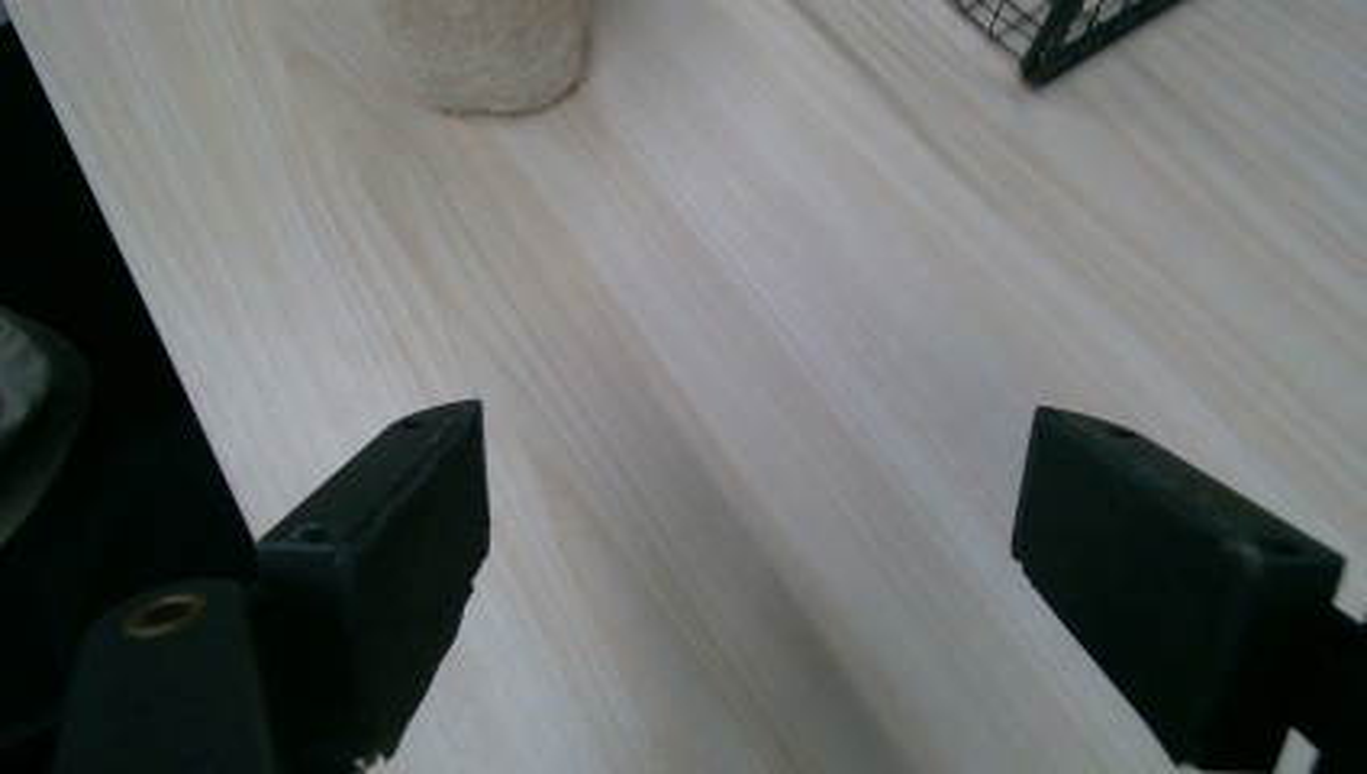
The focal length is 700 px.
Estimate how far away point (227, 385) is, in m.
0.18
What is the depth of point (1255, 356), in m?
0.17
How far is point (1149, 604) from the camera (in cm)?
7.3
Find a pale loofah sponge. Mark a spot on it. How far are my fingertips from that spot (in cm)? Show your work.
Where the fingertips would meet: at (737, 427), depth ≈ 11.2 cm
Pale loofah sponge: at (491, 53), depth ≈ 18.8 cm
Forward = object depth - fingertip depth = 18.8 - 11.2 = 7.6 cm
Right of the fingertips ≈ -6.0 cm
Down from the fingertips ≈ -9.6 cm
Straight-line distance = √(forward² + right² + down²) = √(7.6² + (-6.0)² + (-9.6)²) = 13.6 cm
